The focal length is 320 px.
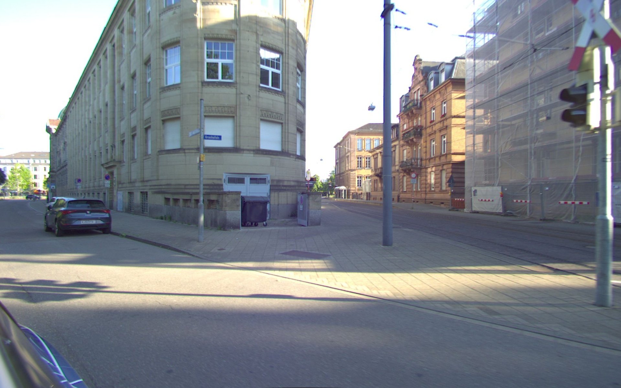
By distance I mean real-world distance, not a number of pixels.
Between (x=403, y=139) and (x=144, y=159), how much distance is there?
30808mm

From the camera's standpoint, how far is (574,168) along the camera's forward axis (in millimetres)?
16383

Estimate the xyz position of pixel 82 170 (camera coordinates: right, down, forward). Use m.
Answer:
(-30.50, -3.03, 44.04)

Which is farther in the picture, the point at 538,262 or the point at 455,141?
the point at 455,141

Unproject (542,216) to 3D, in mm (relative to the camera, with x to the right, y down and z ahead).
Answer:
(13653, 1338, 18635)

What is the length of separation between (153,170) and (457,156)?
27.2m

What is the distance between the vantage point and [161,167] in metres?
18.9

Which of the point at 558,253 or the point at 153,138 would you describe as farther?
the point at 153,138

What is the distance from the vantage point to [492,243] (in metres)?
9.51

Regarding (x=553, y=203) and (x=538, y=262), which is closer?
(x=538, y=262)

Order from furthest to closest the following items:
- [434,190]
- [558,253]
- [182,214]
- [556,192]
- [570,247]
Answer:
[434,190] → [556,192] → [182,214] → [570,247] → [558,253]

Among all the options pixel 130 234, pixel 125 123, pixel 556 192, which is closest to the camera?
pixel 130 234

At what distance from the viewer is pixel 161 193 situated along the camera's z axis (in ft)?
61.4

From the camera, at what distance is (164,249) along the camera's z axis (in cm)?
958

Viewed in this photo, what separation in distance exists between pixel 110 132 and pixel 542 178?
3353cm

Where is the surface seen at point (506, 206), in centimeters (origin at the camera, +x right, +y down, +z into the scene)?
(1332, 86, 2141)

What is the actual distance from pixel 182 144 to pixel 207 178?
95.4 inches

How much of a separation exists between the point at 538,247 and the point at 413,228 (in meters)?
5.62

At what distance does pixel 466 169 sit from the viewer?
85.0ft

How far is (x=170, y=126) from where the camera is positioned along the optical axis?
754 inches

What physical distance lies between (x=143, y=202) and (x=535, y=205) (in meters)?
24.5

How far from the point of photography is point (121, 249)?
9.79 meters

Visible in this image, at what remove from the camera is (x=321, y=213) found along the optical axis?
14.2m
